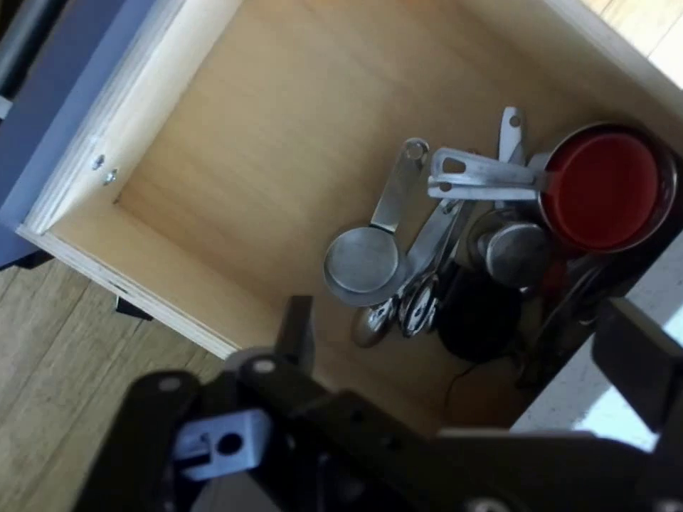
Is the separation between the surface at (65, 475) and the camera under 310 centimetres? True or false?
True.
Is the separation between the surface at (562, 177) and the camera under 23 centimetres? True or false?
False.
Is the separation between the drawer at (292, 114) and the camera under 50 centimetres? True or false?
True.
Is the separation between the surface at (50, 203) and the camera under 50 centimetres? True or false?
True.
